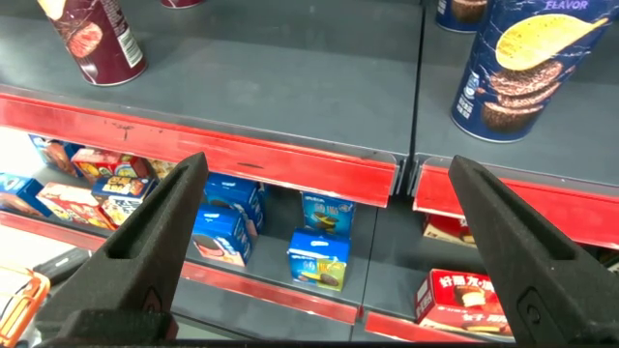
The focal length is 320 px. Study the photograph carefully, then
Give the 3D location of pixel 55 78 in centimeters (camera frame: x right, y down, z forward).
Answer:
(-28.1, -10.4, 34.6)

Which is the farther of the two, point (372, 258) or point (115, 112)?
point (372, 258)

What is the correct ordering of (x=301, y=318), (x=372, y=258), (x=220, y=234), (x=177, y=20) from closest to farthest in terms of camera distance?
(x=177, y=20)
(x=220, y=234)
(x=372, y=258)
(x=301, y=318)

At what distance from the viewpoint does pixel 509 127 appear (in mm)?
235

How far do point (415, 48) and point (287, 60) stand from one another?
138 millimetres

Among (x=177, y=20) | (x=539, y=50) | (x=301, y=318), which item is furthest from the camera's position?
(x=301, y=318)

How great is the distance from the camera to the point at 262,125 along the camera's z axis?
0.932 ft

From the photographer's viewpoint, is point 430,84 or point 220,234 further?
point 220,234

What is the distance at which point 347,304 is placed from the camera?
1.788ft

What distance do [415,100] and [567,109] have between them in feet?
0.404

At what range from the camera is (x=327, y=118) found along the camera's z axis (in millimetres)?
283

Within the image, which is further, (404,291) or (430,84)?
(404,291)

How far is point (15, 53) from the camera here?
15.09 inches

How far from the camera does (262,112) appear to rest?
0.965 feet

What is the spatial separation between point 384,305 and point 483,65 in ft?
1.441

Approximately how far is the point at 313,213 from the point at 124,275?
1.629 ft

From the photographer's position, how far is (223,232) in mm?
496

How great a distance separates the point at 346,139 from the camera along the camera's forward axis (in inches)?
10.43

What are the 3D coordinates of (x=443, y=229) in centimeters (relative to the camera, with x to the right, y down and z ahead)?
(25.2, 10.8, 59.2)

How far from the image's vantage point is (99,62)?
31.9 centimetres

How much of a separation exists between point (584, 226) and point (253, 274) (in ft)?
1.530

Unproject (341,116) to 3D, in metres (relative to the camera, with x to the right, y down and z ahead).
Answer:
(0.029, -0.050, 0.283)

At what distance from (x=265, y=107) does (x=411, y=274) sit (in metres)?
0.429
